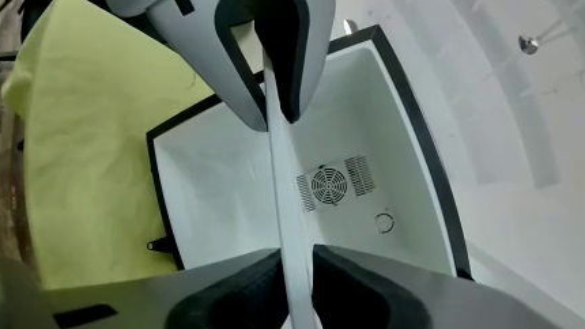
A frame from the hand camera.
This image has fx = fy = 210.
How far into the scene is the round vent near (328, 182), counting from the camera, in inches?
18.4 inches
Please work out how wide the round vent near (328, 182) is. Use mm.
79 millimetres
